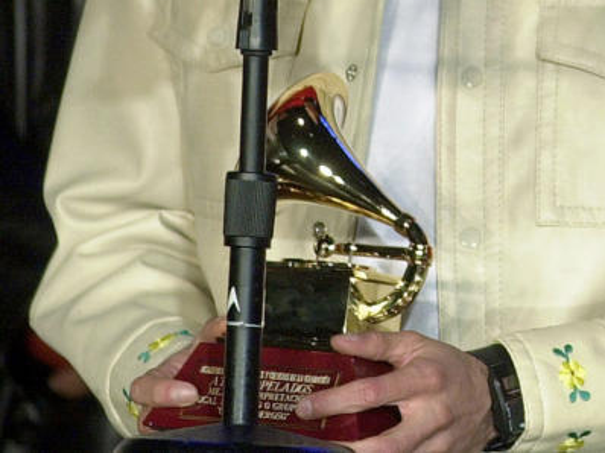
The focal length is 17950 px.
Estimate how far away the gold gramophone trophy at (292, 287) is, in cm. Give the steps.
Edges: (322, 74), (179, 437)
True size ≈ 22.0 cm
Size in pixels = sqrt((322 - 179)^2 + (437 - 74)^2) = 390 px
Depth = focal length * true size / size in pixels = 17950 * 22.0 / 390 = 1012.6 cm
